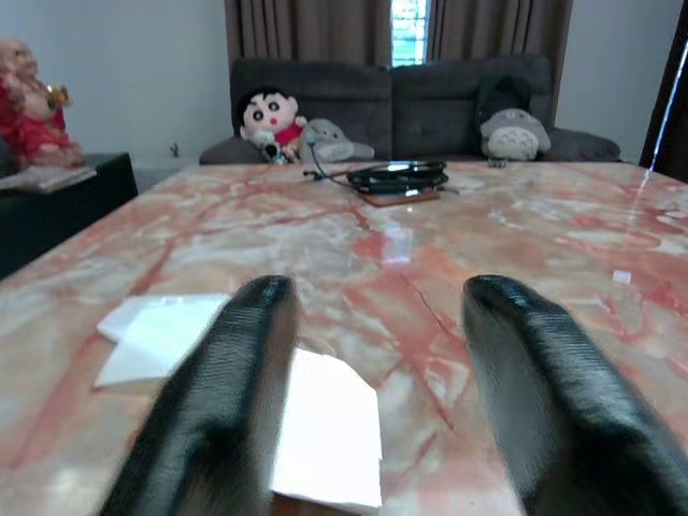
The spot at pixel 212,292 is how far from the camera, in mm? Its depth is about 398 millimeters.
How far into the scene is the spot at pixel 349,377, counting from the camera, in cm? Maybe 25.5 centimeters.
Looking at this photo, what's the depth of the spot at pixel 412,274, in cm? It's roughly 41.9 centimeters from the lens.
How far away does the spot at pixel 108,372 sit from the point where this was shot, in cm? It's about 30.0 centimeters away.
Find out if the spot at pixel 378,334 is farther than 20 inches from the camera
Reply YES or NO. NO
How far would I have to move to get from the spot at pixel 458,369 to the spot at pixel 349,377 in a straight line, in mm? Around 83 millimeters, point to point.
